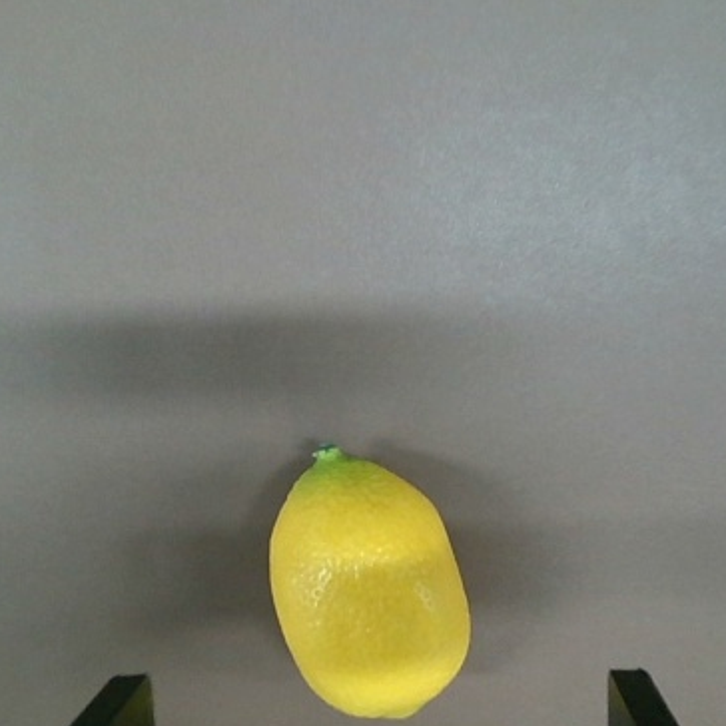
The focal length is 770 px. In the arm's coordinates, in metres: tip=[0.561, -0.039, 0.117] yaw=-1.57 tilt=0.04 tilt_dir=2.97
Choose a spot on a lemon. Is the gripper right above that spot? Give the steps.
Lemon: at (369, 587)
Where the gripper would land: (396, 567)
Gap right in the picture ≈ -0.008 m
Gap up in the picture ≈ -0.005 m
Picture right, in the arm's axes = (cos(yaw), sin(yaw)) = (cos(-1.57), sin(-1.57)) = (0.001, -1.000)
Picture up, in the arm's axes = (-sin(yaw), cos(yaw)) = (1.000, 0.001)
Move = gap right * picture right + gap up * picture up = -0.008 * (0.001, -1.000) + (-0.005) * (1.000, 0.001) = (-0.005, 0.008) m
New position = tip + move = (0.561, -0.039) + (-0.005, 0.008) = (0.556, -0.031) m
Length of the move = sqrt((-0.005)^2 + 0.008^2) = 0.009 m
Lined up (within 0.02 m)? 0.009 < 0.02, so yes
